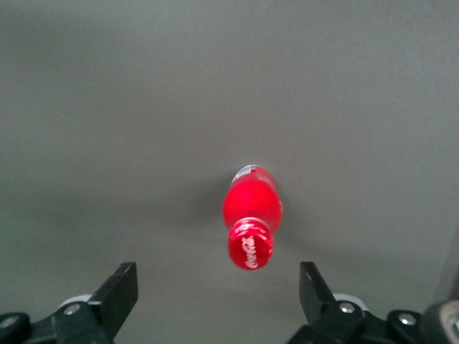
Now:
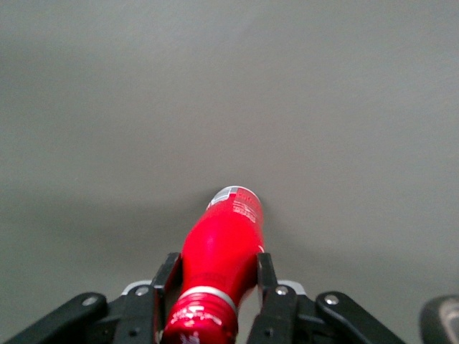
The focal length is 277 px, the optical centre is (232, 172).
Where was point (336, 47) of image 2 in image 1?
[363, 14]
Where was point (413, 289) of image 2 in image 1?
[427, 241]
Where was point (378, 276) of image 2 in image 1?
[395, 228]
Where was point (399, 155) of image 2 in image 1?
[419, 116]
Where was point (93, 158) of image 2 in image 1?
[137, 116]
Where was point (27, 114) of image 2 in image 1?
[79, 76]
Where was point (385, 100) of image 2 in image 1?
[407, 64]
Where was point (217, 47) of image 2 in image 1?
[253, 14]
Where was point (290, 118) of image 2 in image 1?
[318, 81]
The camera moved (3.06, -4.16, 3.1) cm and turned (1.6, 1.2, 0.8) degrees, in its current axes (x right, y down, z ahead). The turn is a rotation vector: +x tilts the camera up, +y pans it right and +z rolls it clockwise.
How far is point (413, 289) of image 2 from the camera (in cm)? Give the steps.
Same point in image 1: (427, 241)
Lens distortion: small
With the camera's turn undone = (427, 241) rotated by (-1.6, -1.2, -0.8) degrees = (421, 246)
Disparity in y = 246 - 289 = -43 px
Pixels from centre = 246 - 172 = 74 px
Depth = (focal length * move down - pixels from centre * move ahead) / disparity = (277 * (-4.16) - 74 * 3.1) / (-43) = (-1152.32 - 229.4) / (-43) = -1381.72 / (-43) = 32.1 cm
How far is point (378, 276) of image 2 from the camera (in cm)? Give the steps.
Same point in image 1: (395, 228)
Lens distortion: small
With the camera's turn undone = (395, 228) rotated by (-1.6, -1.2, -0.8) degrees = (389, 233)
Disparity in y = 233 - 276 = -43 px
Pixels from centre = 233 - 172 = 61 px
Depth = (focal length * move down - pixels from centre * move ahead) / disparity = (277 * (-4.16) - 61 * 3.1) / (-43) = (-1152.32 - 189.1) / (-43) = -1341.42 / (-43) = 31.2 cm
